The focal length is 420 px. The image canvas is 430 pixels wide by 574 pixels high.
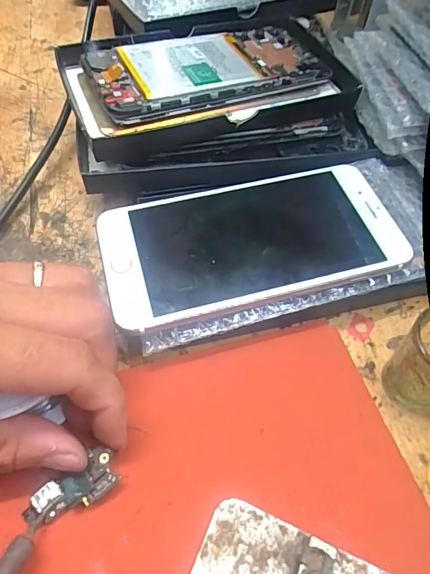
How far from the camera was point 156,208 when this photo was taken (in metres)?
0.231

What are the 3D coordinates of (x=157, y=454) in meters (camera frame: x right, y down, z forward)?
(-0.025, 0.074, 0.185)

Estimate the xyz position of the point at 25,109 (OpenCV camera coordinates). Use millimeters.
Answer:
(-145, -136, 322)

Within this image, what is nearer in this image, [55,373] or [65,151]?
[55,373]

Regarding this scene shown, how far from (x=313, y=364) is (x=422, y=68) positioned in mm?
179

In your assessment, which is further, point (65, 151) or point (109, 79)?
point (65, 151)

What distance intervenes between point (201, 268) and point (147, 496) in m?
0.105

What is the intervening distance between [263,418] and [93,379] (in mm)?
84

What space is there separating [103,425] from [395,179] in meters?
0.220

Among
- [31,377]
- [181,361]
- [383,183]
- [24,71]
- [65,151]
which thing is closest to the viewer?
[31,377]

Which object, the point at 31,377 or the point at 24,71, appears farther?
the point at 24,71

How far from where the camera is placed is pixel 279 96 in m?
0.274

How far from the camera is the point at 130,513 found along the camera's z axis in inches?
6.74

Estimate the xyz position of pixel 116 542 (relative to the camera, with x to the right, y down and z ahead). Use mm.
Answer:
(-39, 101, 166)

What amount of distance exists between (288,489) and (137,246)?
13.4 cm

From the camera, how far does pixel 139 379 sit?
203 millimetres

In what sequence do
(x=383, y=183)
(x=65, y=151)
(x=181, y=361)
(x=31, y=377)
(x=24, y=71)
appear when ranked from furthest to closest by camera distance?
1. (x=24, y=71)
2. (x=65, y=151)
3. (x=383, y=183)
4. (x=181, y=361)
5. (x=31, y=377)

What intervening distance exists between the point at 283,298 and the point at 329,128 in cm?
13.7

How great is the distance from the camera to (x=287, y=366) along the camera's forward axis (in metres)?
0.210

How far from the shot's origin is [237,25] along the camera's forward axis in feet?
0.990

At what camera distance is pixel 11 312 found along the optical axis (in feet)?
0.499

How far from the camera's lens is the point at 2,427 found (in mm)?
157

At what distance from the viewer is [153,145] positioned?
246mm
